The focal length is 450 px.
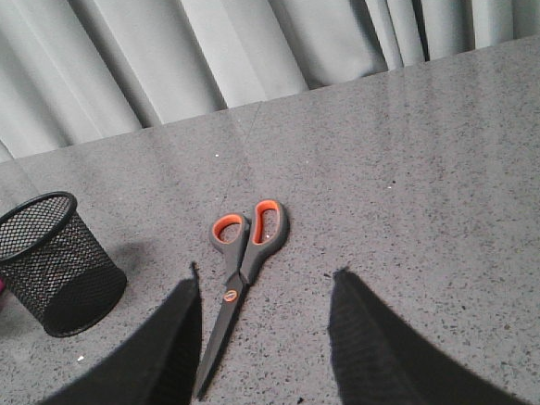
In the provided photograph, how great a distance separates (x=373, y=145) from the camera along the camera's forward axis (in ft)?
1.582

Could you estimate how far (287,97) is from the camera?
657 mm

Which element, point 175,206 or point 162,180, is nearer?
point 175,206

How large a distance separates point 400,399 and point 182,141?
62.0cm

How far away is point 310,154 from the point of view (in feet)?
1.676

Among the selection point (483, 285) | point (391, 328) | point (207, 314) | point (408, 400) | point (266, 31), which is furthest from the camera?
point (266, 31)

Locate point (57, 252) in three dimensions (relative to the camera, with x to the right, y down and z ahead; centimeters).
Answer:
(-17.4, 4.1, 37.7)

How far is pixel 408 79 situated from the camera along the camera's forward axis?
57.7 cm

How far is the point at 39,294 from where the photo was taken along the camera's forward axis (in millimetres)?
382

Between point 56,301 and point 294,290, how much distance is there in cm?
20.3

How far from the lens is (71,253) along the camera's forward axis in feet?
1.267

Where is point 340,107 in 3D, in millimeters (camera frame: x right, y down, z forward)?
(90, -123, 579)

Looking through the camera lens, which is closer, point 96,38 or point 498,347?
point 498,347

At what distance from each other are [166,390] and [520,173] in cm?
37.5

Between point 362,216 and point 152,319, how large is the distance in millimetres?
324

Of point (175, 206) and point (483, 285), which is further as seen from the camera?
point (175, 206)

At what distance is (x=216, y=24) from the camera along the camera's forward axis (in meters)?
0.621

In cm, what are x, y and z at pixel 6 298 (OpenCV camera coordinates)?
(-27.4, 10.0, 48.0)

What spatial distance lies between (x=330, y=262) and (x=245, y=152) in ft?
0.793

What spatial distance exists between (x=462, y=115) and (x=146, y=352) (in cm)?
46.5

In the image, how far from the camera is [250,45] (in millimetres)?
630

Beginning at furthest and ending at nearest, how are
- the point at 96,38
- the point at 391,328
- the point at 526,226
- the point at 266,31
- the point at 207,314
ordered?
the point at 96,38 > the point at 266,31 > the point at 207,314 > the point at 526,226 > the point at 391,328

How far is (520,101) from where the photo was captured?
1.493ft
